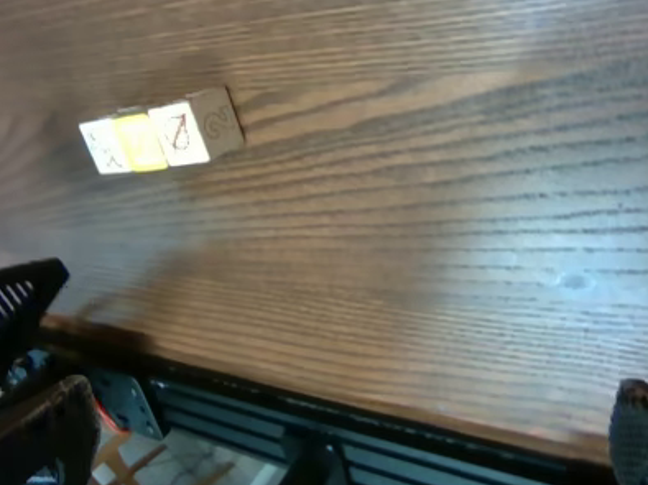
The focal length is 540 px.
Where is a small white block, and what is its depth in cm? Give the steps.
Pixel: (97, 130)
Edge pixels: (94, 120), (114, 173)
Apparent size = sqrt((114 - 94)^2 + (173 - 120)^2) = 57 px
Actual size ≈ 3.0 cm
Depth = focal length * actual size / apparent size = 540 * 3.0 / 57 = 28.4 cm
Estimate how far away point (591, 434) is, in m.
0.263
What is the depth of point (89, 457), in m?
0.093
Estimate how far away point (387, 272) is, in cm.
27.8
